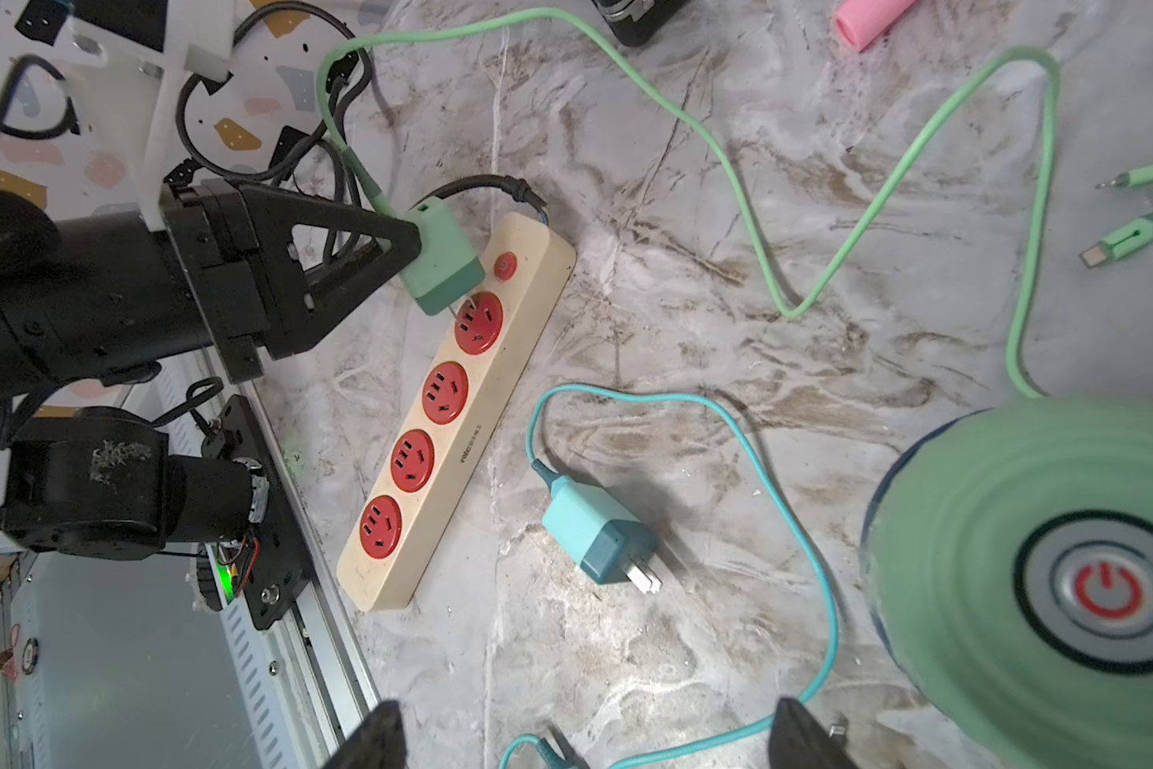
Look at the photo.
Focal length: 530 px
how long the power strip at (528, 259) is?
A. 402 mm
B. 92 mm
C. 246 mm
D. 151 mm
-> C
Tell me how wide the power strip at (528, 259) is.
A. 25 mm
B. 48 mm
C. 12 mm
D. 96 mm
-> B
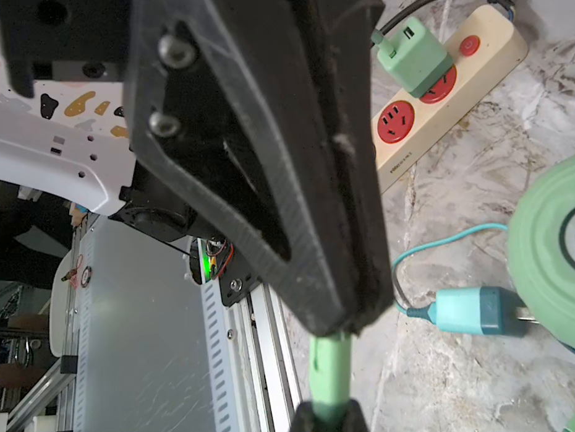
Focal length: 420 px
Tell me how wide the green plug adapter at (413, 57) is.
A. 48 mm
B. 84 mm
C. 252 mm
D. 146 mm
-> A
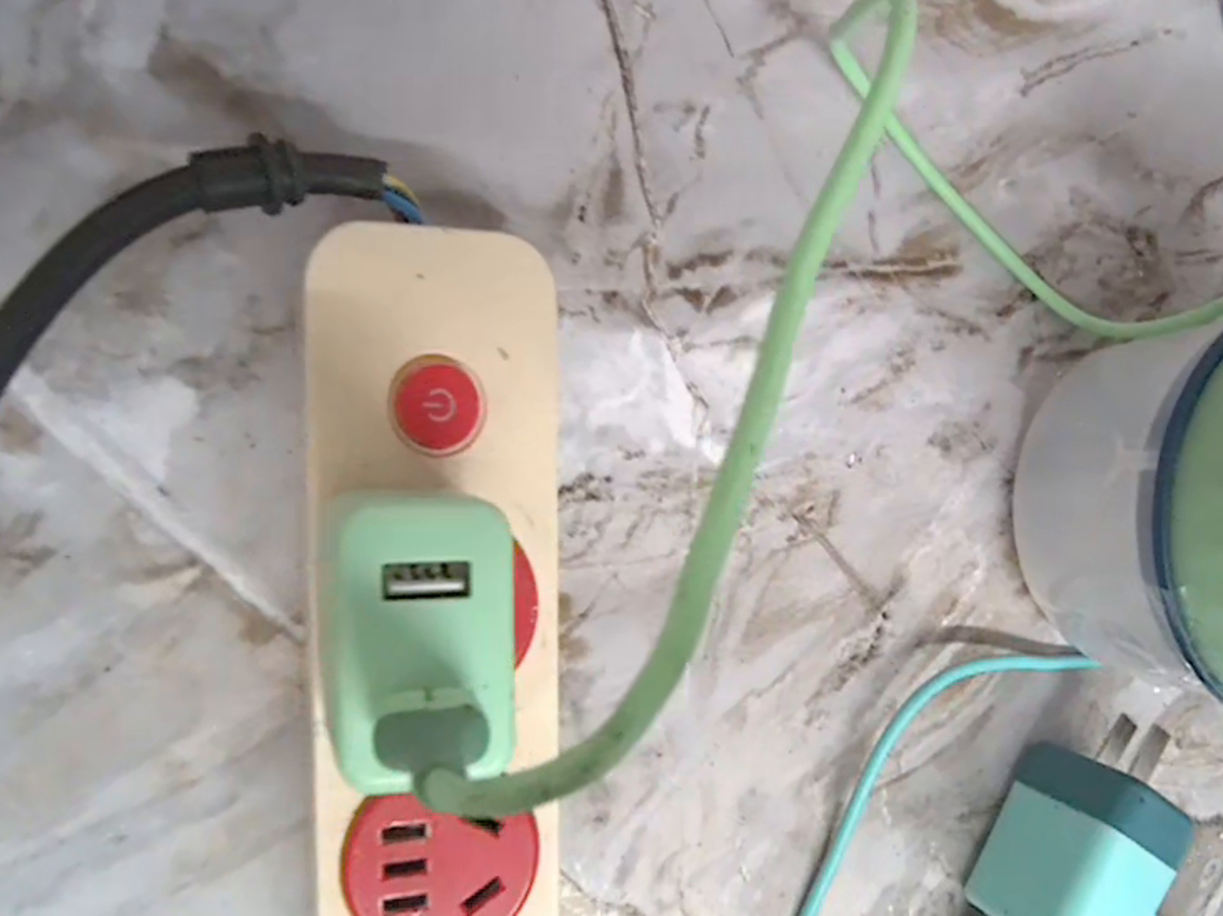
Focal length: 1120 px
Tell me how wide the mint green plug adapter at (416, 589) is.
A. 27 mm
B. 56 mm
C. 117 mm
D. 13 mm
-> A
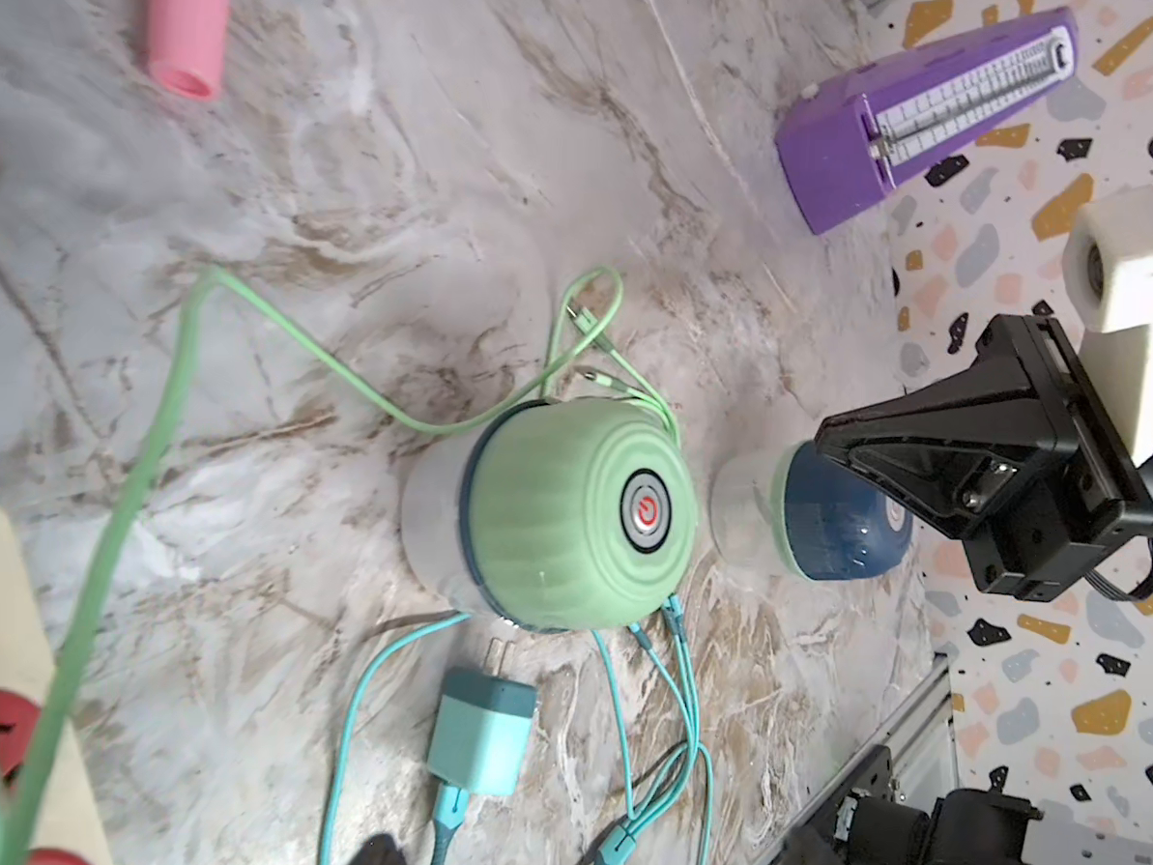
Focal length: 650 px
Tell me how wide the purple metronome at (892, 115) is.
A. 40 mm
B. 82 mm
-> B
